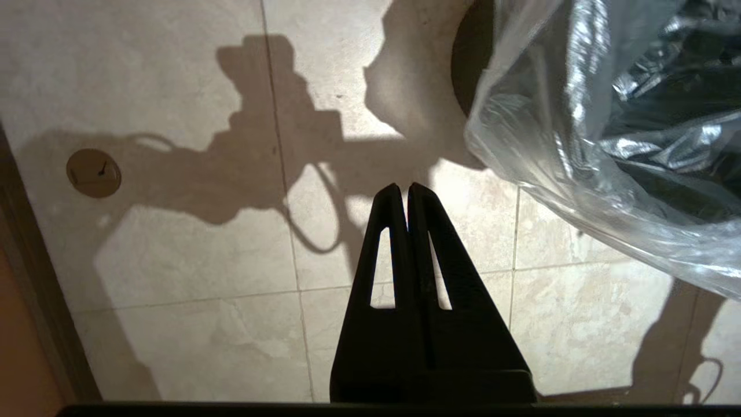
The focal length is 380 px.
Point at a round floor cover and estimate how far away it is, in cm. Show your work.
Pixel: (93, 172)
Opposite edges: (79, 150), (107, 196)
Size in the image = sqrt((107 - 79)^2 + (196 - 150)^2) = 54 px
Physical size: about 6.0 cm
Depth = focal length * physical size / size in the image = 380 * 6.0 / 54 = 42.2 cm
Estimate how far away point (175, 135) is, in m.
0.44
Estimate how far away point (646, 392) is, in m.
0.62
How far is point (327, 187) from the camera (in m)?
0.48
